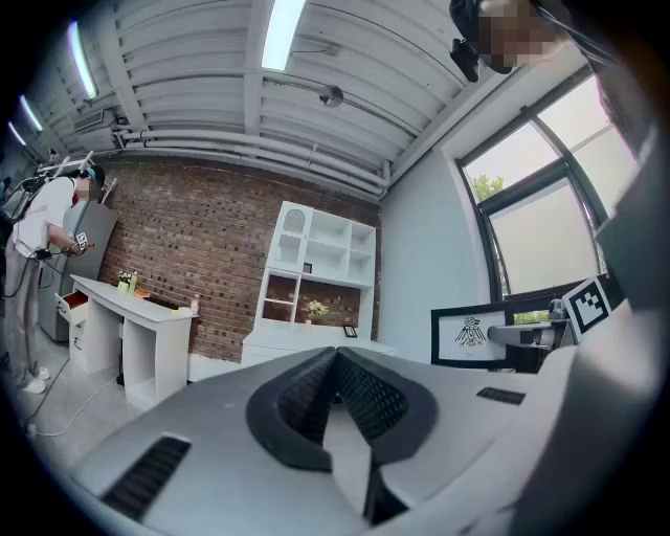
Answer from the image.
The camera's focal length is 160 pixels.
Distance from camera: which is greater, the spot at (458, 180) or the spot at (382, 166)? The spot at (382, 166)
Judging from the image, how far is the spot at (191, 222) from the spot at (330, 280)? Around 5.2 feet
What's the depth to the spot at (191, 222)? Around 4.2 feet
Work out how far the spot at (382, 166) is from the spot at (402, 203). Around 2.1 feet
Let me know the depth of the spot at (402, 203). Around 6.0 feet
